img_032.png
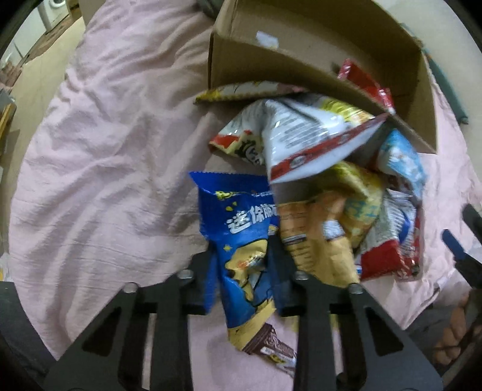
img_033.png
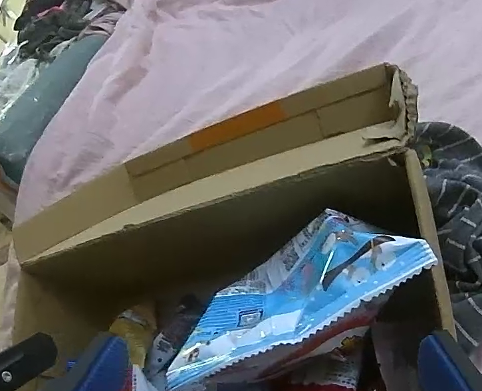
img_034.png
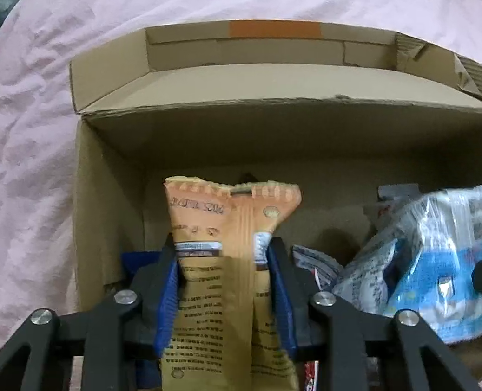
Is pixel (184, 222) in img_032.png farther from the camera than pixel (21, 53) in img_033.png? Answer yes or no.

No

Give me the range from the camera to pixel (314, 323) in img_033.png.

Approximately 14.5 centimetres

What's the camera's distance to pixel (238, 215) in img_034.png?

Approximately 10.9 centimetres

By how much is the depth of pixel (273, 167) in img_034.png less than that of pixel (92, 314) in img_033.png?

10.7 centimetres

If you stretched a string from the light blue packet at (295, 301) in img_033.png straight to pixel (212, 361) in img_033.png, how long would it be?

Approximately 4.2 centimetres

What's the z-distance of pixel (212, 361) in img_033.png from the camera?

Approximately 15.5 centimetres

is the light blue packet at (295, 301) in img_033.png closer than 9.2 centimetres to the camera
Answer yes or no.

No

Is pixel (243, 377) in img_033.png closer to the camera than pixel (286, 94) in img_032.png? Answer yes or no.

No

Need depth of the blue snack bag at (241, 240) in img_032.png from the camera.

Approximately 10.1 centimetres

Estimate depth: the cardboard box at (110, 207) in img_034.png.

Approximately 14.5 centimetres

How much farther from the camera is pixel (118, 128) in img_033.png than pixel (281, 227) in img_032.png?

48.8 centimetres

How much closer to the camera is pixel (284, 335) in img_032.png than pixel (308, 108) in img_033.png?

23.1 centimetres

